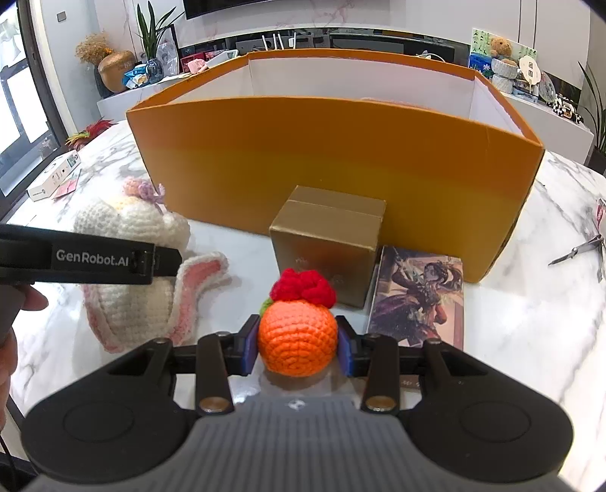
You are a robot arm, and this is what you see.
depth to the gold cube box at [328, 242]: 14.6 cm
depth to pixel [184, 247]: 18.5 cm
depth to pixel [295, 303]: 12.2 cm
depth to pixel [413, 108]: 11.6 cm
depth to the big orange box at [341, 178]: 16.3 cm
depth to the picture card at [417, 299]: 15.4 cm
